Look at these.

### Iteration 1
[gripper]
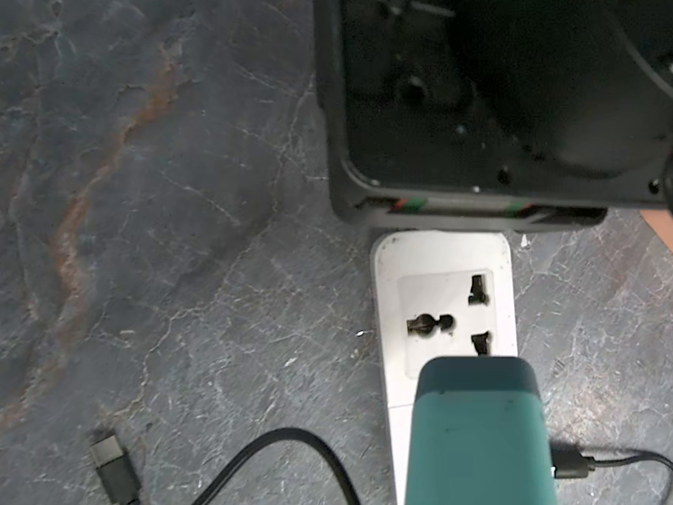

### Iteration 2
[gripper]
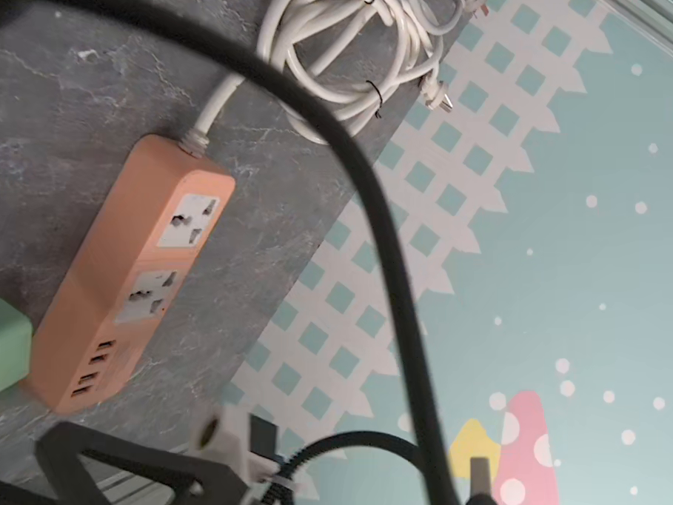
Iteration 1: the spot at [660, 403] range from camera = 195 mm
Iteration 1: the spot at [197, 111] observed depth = 204 mm
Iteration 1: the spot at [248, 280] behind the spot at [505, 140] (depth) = 110 mm
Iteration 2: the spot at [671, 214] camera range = 554 mm
